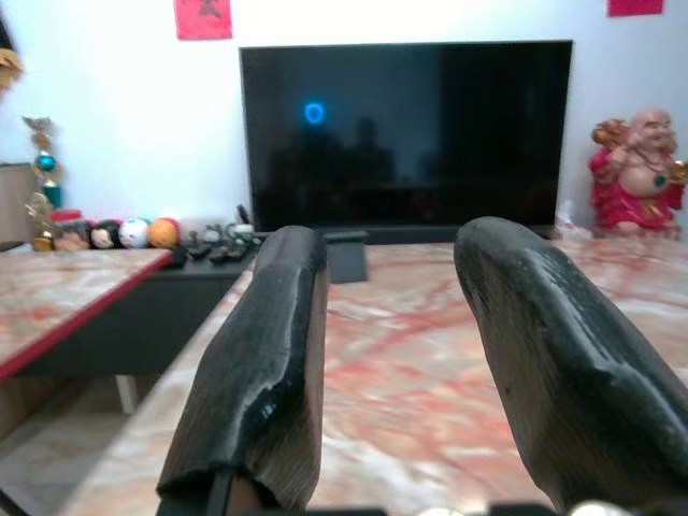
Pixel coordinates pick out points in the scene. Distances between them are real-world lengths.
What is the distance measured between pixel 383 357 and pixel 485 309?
1.245ft

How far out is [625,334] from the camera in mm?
61

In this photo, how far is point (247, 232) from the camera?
1.579 meters

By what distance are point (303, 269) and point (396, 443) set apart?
0.951ft

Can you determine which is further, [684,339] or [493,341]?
[684,339]

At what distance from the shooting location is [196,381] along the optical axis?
64 millimetres

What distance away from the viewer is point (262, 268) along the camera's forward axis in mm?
77

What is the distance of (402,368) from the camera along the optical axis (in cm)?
43.1

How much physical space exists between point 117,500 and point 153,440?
57mm

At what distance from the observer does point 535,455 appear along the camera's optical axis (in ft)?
0.235

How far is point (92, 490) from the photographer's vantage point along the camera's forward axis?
29.3 centimetres

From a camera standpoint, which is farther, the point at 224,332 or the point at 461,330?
the point at 461,330

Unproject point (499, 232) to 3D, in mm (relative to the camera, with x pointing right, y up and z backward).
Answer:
(30, 5, -83)

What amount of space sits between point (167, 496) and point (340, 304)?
54.5 cm

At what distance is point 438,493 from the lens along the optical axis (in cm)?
27.8

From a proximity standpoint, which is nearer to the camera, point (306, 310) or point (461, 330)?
point (306, 310)

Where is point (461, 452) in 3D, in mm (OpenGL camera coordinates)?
(85, -142, -315)
